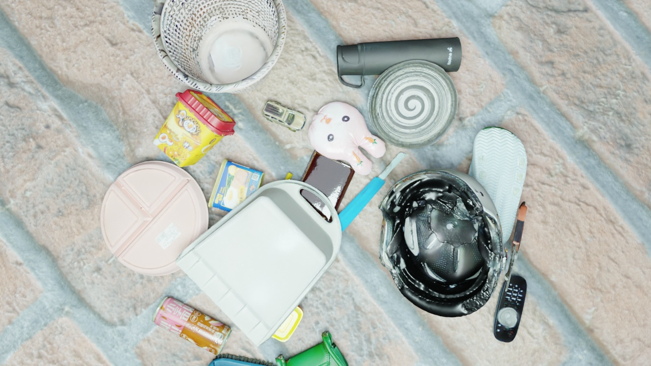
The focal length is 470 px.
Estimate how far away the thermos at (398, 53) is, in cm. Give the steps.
Edges: (336, 67), (461, 53)
True size across the view ≈ 25.5 cm
Size in pixels = sqrt((461 - 336)^2 + (67 - 53)^2) = 126 px
Depth = focal length * true size / size in pixels = 470 * 25.5 / 126 = 95.1 cm
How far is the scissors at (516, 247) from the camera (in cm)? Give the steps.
Edges: (524, 201), (508, 283)
True size across the view ≈ 15.4 cm
Size in pixels = sqrt((524 - 508)^2 + (283 - 201)^2) = 84 px
Depth = focal length * true size / size in pixels = 470 * 15.4 / 84 = 86.2 cm
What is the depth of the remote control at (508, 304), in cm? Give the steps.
Edges: (517, 275), (501, 341)
True size across the view ≈ 13.7 cm
Size in pixels = sqrt((517 - 501)^2 + (341 - 275)^2) = 68 px
Depth = focal length * true size / size in pixels = 470 * 13.7 / 68 = 94.7 cm
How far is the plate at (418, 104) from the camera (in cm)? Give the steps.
Edges: (367, 104), (458, 104)
True size across the view ≈ 18.2 cm
Size in pixels = 458 - 367 = 91 px
Depth = focal length * true size / size in pixels = 470 * 18.2 / 91 = 94.0 cm
